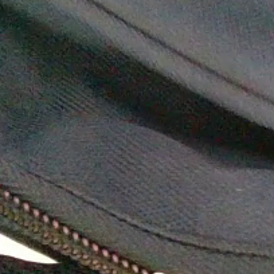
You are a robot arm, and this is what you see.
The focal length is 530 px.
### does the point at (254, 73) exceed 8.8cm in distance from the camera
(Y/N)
Y

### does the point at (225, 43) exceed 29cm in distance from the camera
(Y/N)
N

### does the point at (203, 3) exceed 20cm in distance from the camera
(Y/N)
N

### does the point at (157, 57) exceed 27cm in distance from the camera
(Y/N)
N

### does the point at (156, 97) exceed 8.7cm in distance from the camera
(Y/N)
Y

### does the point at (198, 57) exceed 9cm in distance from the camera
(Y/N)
Y

